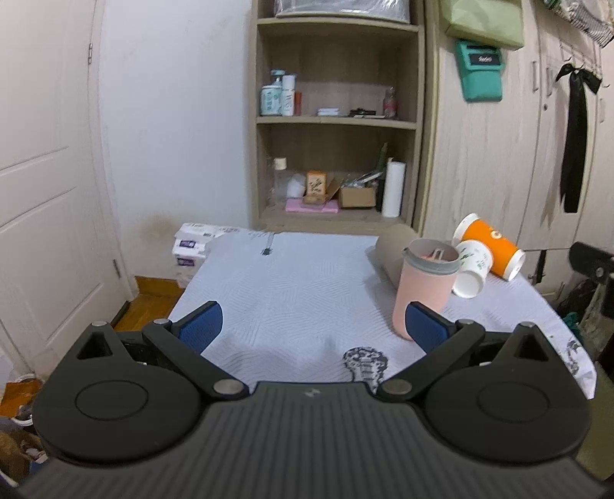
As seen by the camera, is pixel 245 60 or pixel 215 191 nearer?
pixel 245 60

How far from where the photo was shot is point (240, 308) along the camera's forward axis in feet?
1.202

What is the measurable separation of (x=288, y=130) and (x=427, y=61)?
56.1 centimetres

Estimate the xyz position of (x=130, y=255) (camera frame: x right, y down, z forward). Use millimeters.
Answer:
(-994, 101, 1358)

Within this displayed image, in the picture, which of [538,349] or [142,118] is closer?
[538,349]

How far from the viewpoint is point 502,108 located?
0.632m

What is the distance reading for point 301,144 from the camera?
1041 millimetres

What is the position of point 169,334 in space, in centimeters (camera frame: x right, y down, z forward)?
(-4.6, 3.2, 8.2)

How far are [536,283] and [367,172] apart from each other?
85.1 cm

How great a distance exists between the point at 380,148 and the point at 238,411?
1086 millimetres

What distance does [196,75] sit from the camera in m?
0.990

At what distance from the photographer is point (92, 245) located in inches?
42.88

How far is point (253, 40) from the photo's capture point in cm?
66.0

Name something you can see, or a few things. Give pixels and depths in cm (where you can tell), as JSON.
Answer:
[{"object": "white patterned cloth", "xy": [299, 284], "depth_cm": 42.4}, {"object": "white leaf-print cup", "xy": [470, 269], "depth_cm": 37.3}, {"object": "pink cup", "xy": [424, 286], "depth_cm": 27.7}, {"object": "orange cup", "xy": [489, 246], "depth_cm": 43.9}, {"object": "beige cup", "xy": [392, 250], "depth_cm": 41.3}, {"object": "white door", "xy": [46, 192]}]

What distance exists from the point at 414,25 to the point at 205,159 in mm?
959

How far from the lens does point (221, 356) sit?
287mm

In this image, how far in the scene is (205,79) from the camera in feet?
3.279

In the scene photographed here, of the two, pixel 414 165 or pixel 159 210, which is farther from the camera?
pixel 159 210
